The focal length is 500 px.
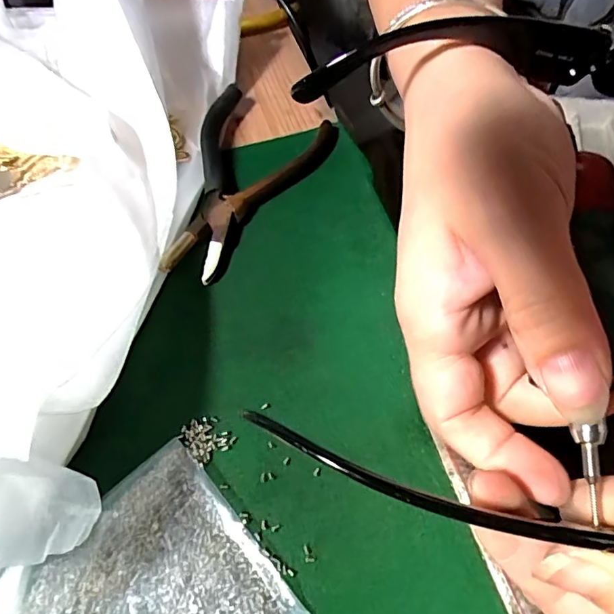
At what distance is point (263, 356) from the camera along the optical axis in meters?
0.251

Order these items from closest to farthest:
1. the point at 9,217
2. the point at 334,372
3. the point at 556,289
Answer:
the point at 556,289 → the point at 334,372 → the point at 9,217

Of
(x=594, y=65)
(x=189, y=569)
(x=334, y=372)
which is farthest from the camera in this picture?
(x=334, y=372)

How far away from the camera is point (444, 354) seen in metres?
0.146

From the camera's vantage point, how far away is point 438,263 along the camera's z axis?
0.138 m

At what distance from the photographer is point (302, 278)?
278 mm

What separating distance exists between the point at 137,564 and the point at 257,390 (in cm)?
8.6

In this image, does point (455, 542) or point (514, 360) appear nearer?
point (514, 360)

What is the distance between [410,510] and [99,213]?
0.687 feet

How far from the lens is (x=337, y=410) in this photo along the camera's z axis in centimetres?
23.5

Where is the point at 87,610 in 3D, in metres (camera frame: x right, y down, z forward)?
(-0.083, 0.114, 0.191)

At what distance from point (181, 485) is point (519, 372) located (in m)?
0.145

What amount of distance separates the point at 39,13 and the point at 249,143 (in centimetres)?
16.7

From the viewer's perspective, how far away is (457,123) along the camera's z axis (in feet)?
0.435

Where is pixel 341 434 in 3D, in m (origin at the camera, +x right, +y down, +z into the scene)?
(0.016, 0.058, 0.229)

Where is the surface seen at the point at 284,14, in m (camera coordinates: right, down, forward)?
(-0.018, -0.234, 0.400)

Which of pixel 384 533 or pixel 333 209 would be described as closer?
pixel 384 533

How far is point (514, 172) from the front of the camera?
0.405 ft

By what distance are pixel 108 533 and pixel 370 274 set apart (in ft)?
0.568

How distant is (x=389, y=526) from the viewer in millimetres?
205

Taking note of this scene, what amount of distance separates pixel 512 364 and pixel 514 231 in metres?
0.058

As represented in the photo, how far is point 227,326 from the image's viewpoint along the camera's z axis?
0.263 m

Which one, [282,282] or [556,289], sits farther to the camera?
[282,282]
